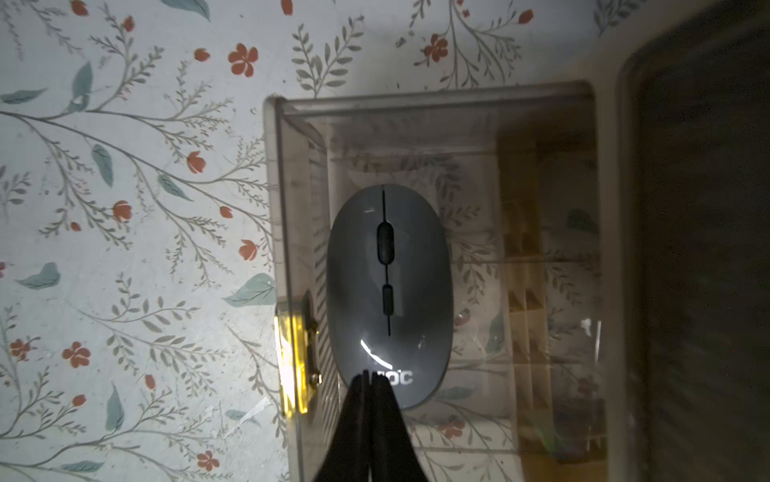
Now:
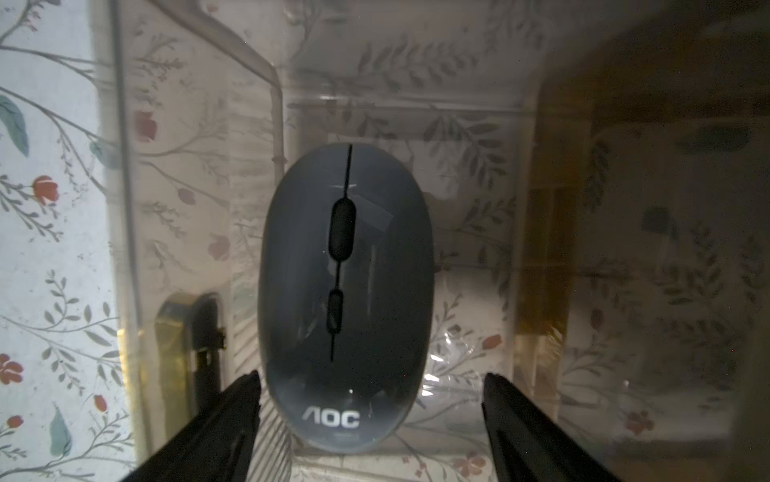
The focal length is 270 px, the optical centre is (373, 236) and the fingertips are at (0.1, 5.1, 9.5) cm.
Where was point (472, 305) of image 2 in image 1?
[467, 291]
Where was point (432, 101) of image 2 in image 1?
[411, 150]
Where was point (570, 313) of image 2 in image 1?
[545, 293]
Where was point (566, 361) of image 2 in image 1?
[547, 330]
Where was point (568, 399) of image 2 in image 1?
[557, 358]
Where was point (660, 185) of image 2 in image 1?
[579, 194]
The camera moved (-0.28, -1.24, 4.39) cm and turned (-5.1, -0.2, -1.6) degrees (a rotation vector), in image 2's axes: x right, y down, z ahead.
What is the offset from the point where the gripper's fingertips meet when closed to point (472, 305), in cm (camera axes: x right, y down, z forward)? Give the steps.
Same point in image 1: (467, 291)
Lens distortion: small
With the camera's turn undone = (467, 291) rotated by (5.1, 0.2, 1.6) degrees = (465, 269)
Shift in y = 269 − 305 = -36 px
Pixels from centre = 269 − 236 = 33 px
Depth = (focal length × move down − pixels from centre × move ahead) / shift = (270 × (-1.24) − 33 × 4.39) / (-36) = (-334.8 − 144.87) / (-36) = -479.67 / (-36) = 13.3 cm
Right of the camera ≈ 4.9 cm
Down from the camera ≈ 3.2 cm
From the fingertips = (right, down, depth) − fingertips = (4.9, 3.2, 13.3) − (0.1, 5.1, 9.5) = (4.8, -1.9, 3.8) cm
Between the fingers? no
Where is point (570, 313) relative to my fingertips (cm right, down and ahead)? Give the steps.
Same point in image 1: (545, 293)
Lens distortion: small
With the camera's turn undone = (545, 293) rotated by (5.1, 0.2, 1.6) degrees = (542, 273)
Shift in y = 273 − 313 = -40 px
Pixels from centre = 273 − 236 = 37 px
Depth = (focal length × move down − pixels from centre × move ahead) / shift = (270 × (-1.24) − 37 × 4.39) / (-40) = (-334.8 − 162.43) / (-40) = -497.23 / (-40) = 12.4 cm
Right of the camera ≈ 9.1 cm
Down from the camera ≈ 3.3 cm
From the fingertips = (right, down, depth) − fingertips = (9.1, 3.3, 12.4) − (0.1, 5.1, 9.5) = (9.0, -1.8, 2.9) cm
Between the fingers? no
